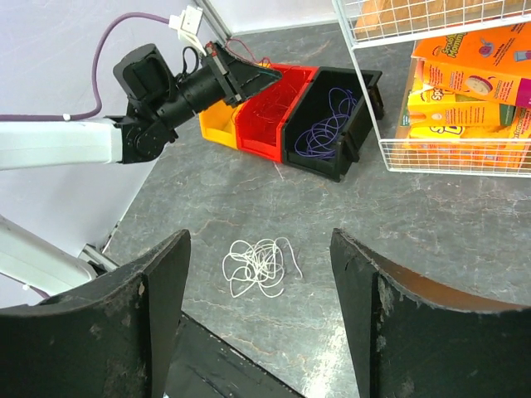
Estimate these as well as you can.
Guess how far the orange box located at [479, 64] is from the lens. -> approx. 351 millimetres
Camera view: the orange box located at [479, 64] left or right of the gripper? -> right
